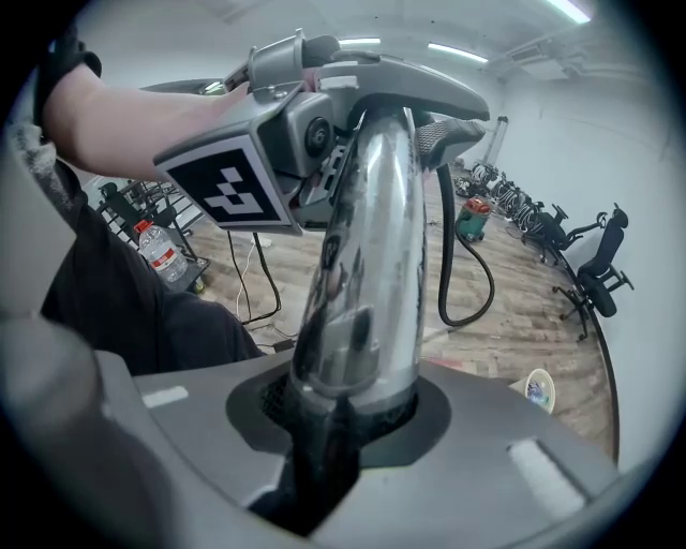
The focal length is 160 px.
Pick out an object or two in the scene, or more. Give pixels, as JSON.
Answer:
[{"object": "tube", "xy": [364, 280]}]

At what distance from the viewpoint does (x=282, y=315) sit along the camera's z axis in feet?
3.148

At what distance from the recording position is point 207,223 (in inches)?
68.74

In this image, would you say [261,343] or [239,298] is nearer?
[261,343]

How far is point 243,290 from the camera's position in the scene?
107.8 cm

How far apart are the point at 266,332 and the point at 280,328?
0.293 ft

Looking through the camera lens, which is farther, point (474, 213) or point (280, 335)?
point (474, 213)

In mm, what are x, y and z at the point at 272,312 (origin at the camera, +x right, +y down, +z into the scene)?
(-434, 269, 966)

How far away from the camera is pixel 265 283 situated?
1.117 m

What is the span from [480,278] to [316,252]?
55.01 inches

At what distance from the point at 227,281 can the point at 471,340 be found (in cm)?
175.2

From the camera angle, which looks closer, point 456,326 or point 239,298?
point 456,326

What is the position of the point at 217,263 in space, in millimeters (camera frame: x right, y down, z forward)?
(-1122, -60, 1259)

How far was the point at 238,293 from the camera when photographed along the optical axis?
1056 millimetres

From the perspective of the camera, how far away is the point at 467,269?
1182 mm

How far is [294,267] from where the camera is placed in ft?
4.002

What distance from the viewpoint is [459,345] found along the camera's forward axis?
2.584ft

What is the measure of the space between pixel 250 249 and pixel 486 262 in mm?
2194
